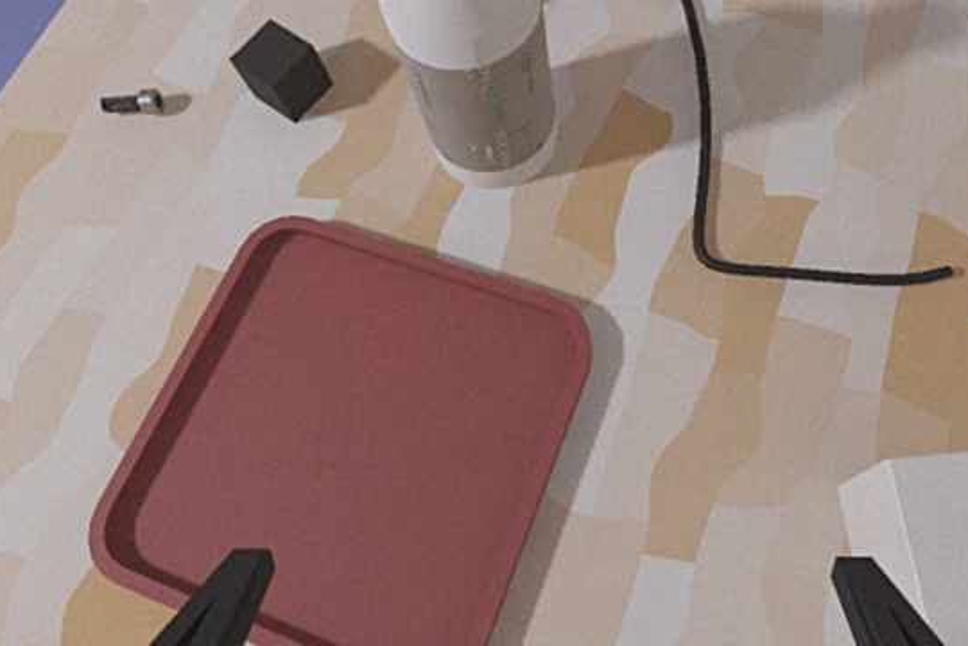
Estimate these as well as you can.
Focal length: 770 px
offset from gripper axis to the block at pixel (282, 70): Left by 13 cm, then up by 1 cm.
fingertips to the tray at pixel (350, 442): 22 cm.
hand lateral shift for the bottle: Left by 3 cm.
claw tip to the bolt distance: 37 cm.
the block at pixel (954, 546) left-right relation to gripper: Right.
